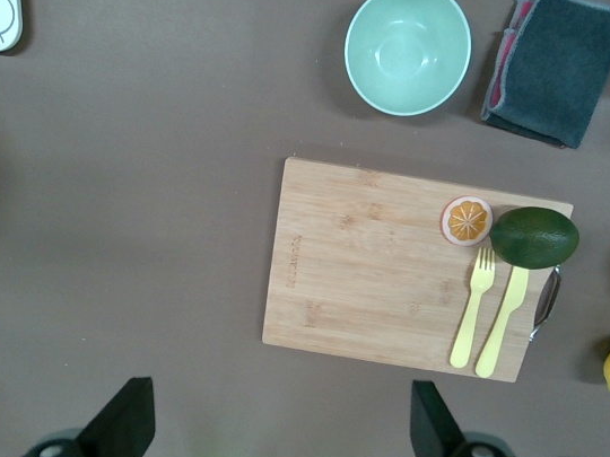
The spot at pixel (x=208, y=274) from the wooden board @ (x=369, y=271), distance? 20.2 cm
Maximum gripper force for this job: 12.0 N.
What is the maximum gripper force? 12.0 N
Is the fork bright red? No, it's pale yellow.
What's the distance from my viewpoint to the spot at pixel (x=443, y=404)? 12.6 cm
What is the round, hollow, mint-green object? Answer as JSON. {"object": "bowl"}
Judge whether the wooden board @ (x=369, y=271) lies more than 100 cm away from the camera. nope
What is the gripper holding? Nothing
